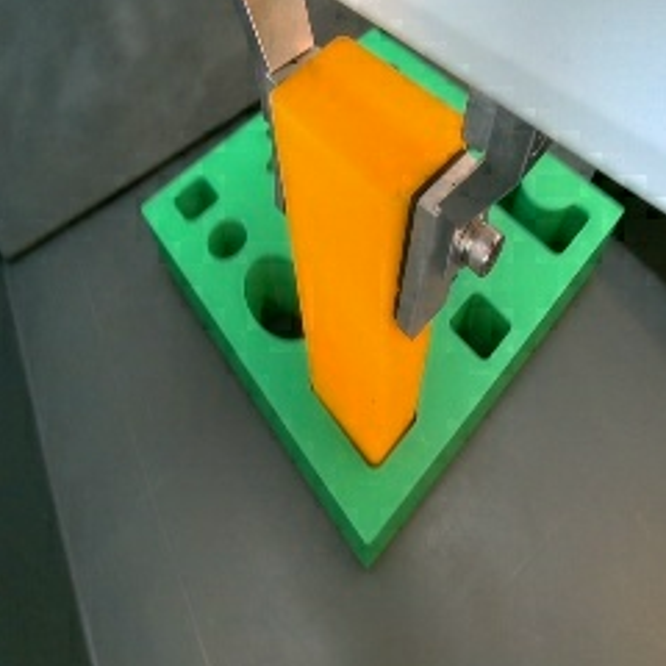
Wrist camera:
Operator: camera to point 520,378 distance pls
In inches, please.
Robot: 11.4 inches
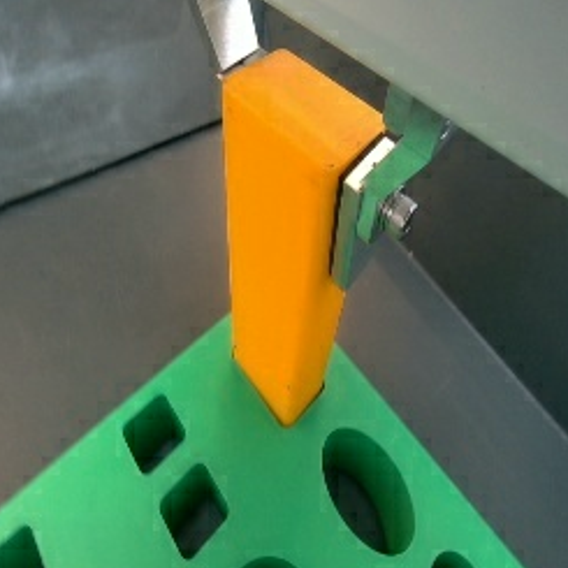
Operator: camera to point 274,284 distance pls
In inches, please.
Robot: 5.9 inches
